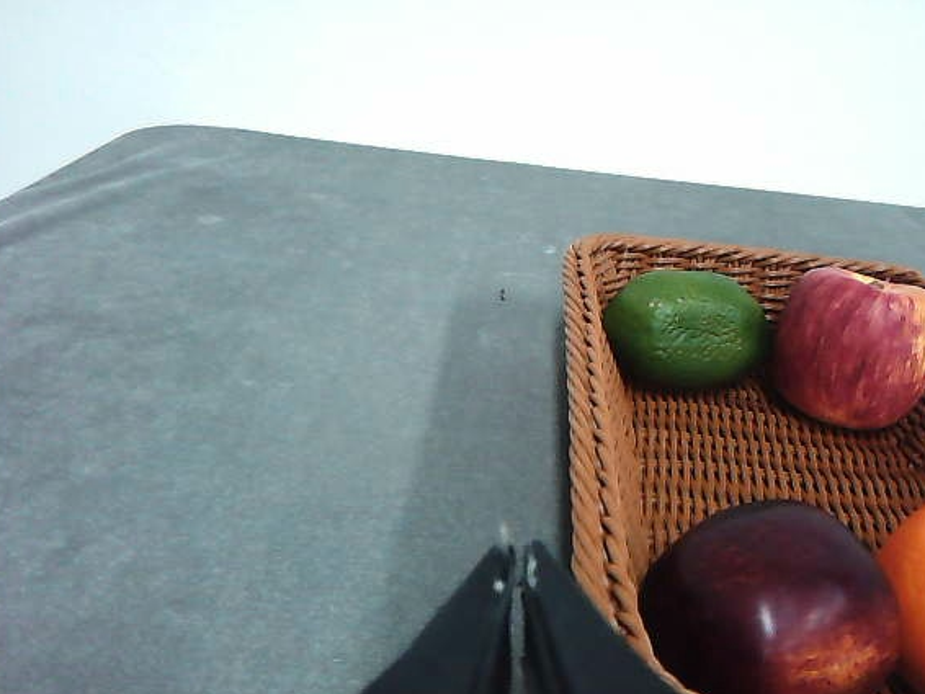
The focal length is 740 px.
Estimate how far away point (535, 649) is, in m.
0.098
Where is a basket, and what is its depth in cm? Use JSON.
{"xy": [657, 458], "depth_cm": 32.5}
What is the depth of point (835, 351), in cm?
32.6
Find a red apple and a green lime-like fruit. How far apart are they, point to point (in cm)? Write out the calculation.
Red apple: at (860, 338), depth ≈ 32.1 cm
Green lime-like fruit: at (687, 330), depth ≈ 34.1 cm
Gap in the image plane ≈ 7.0 cm
Depth gap = 34.1 - 32.1 = 2.0 cm
Straight-line distance = √(gap in the image plane² + depth gap²) = √(7.0² + 2.0²) = 7.3 cm
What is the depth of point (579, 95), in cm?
69.0
